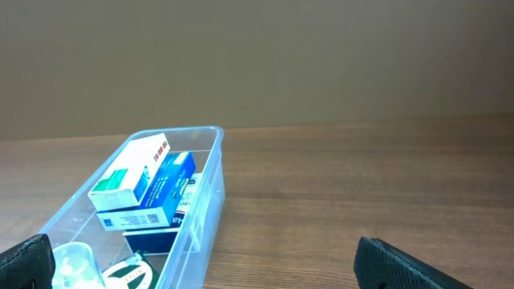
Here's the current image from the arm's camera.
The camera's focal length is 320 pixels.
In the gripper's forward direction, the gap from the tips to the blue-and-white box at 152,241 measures 19 centimeters.
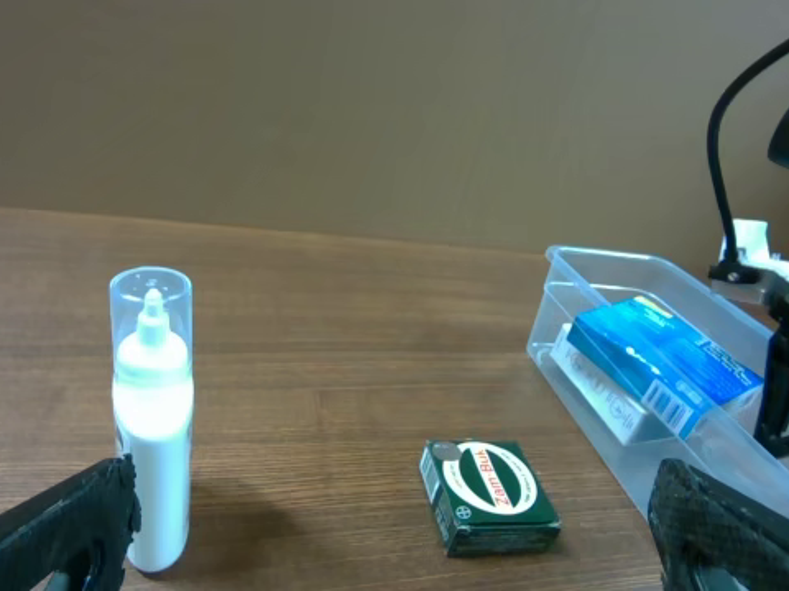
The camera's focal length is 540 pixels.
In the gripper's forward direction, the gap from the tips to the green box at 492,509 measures 14 centimeters.
